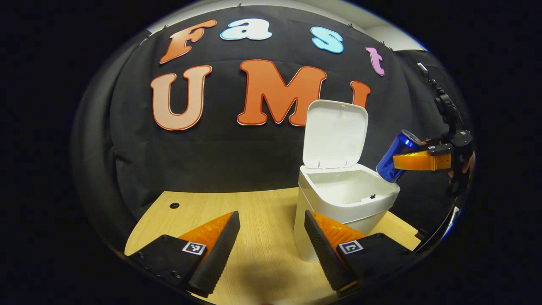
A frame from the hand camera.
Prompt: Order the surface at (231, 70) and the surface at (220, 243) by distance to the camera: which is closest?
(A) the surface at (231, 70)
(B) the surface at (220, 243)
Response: B

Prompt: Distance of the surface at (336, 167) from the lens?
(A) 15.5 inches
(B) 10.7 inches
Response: A

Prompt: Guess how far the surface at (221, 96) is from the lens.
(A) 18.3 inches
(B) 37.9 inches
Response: A

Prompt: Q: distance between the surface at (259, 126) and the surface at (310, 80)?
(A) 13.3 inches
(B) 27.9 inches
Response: A

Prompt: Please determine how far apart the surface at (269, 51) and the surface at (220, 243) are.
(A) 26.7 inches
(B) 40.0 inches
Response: A

